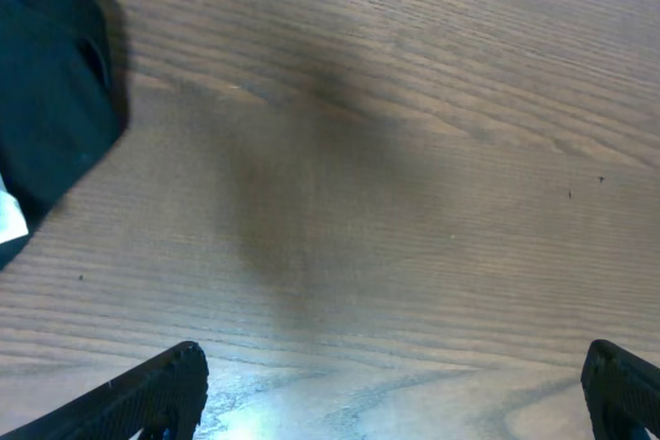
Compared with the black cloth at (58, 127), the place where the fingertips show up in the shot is lower.
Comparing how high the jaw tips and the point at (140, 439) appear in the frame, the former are higher.
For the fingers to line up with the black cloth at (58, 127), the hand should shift 188 mm left.
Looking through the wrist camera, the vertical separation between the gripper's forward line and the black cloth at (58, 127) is 21 mm up.
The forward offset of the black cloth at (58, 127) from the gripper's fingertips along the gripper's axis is 153 mm.
